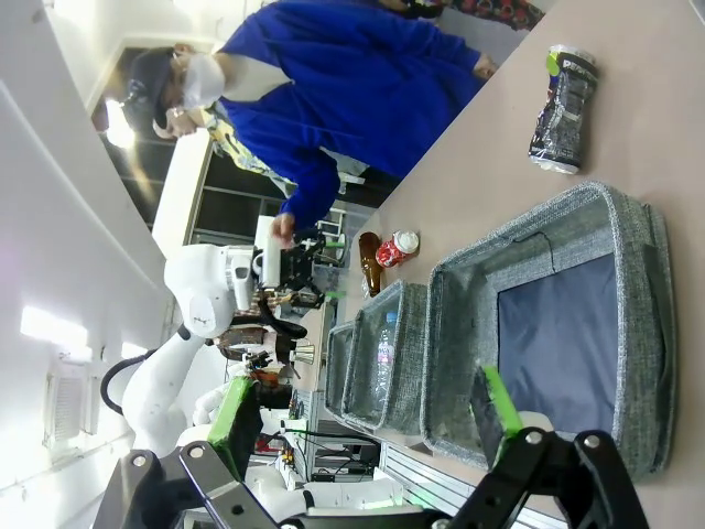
pixel x=272, y=109 or pixel x=97, y=501 in front: pixel x=272, y=109
pixel x=14, y=227 or pixel x=418, y=274 in front: pixel x=418, y=274
pixel x=79, y=419 or pixel x=22, y=397 in front: pixel x=22, y=397
camera range to pixel x=679, y=212: 0.24 m
spatial distance pixel x=418, y=274 to pixel x=22, y=397: 2.49 m
